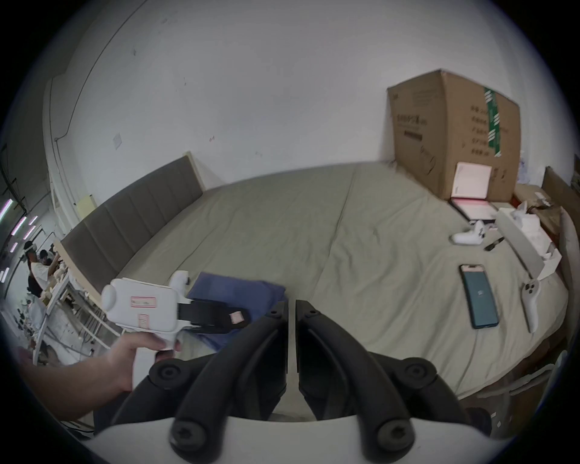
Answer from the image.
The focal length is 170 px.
lens-to-spot at pixel 265,194 distance ... 0.856 m.
distance camera to the spot at pixel 321,147 ... 1.026 m.
the spot at pixel 359,316 depth value ... 0.269 m.
which nearer the spot at pixel 215,212 vs the spot at pixel 174,140 ... The spot at pixel 215,212.
the spot at pixel 427,189 z-depth ... 0.562 m.
